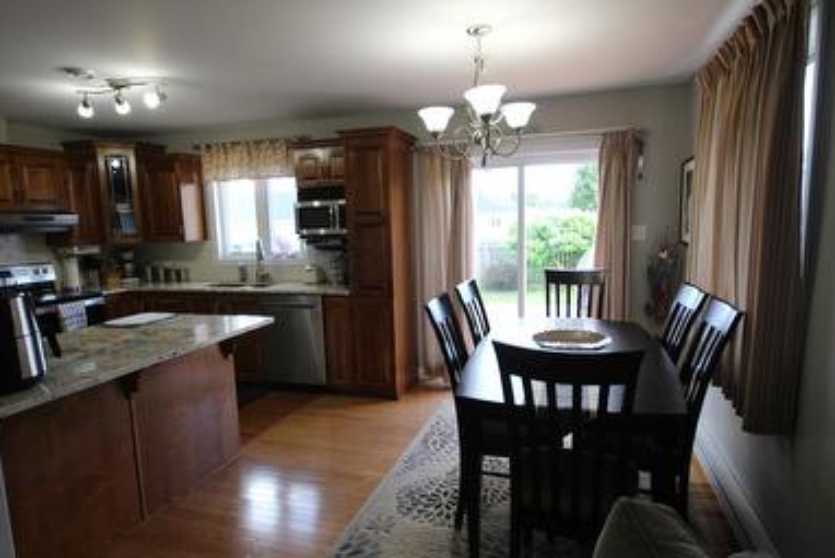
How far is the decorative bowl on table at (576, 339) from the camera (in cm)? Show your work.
Endpoints: (532, 339), (610, 339)
Actual size ≈ 39.4 cm
Size in pixels = 610 − 532 = 78 px
Focal length ≈ 500 px
Distance from the camera = focal length × actual size / size in pixels = 500 × 39.4 / 78 = 252.6 cm
